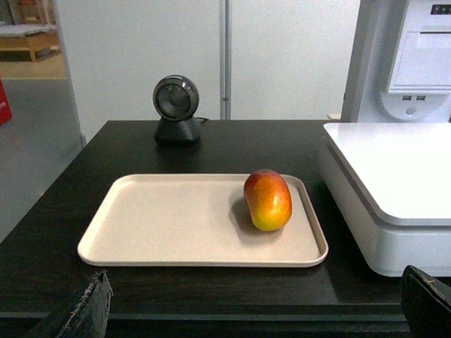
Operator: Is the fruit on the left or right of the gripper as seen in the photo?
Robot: right
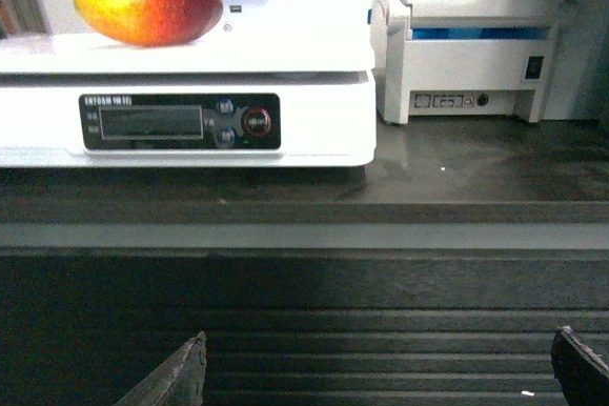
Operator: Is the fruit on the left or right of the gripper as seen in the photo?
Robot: left
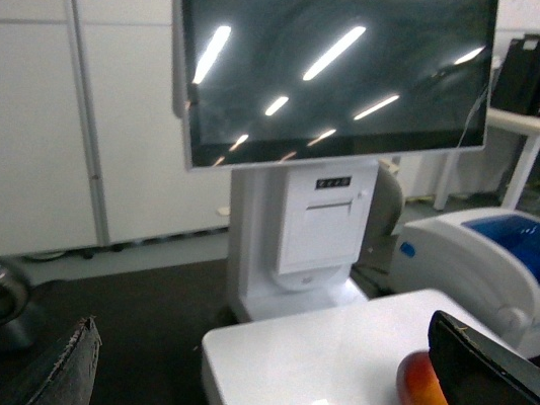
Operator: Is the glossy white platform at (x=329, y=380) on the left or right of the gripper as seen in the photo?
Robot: right
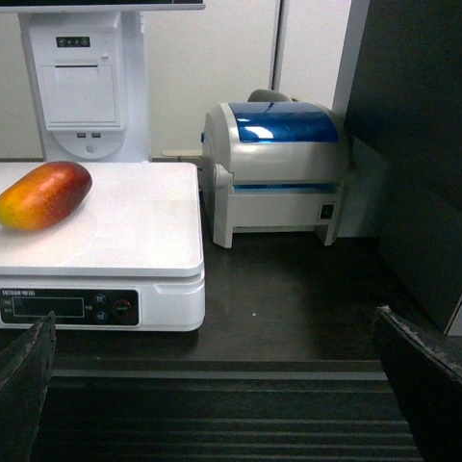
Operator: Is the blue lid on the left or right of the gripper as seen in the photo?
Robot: right
